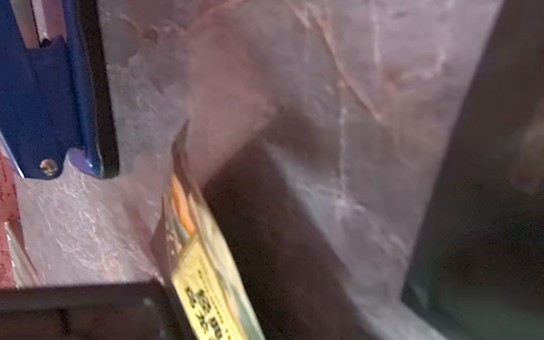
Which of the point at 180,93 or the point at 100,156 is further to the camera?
the point at 100,156

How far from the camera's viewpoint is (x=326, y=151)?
0.098 meters

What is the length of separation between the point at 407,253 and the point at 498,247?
0.021 metres

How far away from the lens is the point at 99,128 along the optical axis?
185 mm

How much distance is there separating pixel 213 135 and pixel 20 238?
0.364 m

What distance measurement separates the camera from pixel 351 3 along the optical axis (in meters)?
0.086

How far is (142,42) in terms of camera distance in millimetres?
155

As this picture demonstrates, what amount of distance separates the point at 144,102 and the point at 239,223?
0.061 m

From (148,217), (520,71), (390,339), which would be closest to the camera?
(520,71)

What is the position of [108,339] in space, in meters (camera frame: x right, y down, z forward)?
(-0.026, 0.026, 0.072)

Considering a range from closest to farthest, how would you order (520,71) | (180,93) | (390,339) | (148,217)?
(520,71)
(390,339)
(180,93)
(148,217)

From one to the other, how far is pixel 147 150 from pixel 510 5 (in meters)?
0.132

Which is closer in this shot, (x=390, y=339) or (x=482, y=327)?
(x=482, y=327)

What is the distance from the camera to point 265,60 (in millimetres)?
108

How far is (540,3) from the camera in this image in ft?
0.197

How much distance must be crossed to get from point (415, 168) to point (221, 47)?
63 mm

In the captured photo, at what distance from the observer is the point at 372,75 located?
0.279 feet

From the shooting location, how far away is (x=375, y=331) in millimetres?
95

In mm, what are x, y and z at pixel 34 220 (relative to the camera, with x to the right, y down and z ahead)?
(-175, 36, 343)

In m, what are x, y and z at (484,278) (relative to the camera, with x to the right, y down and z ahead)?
(0.034, 0.016, 0.068)

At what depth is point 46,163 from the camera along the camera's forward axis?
0.180 m

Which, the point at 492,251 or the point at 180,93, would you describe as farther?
the point at 180,93
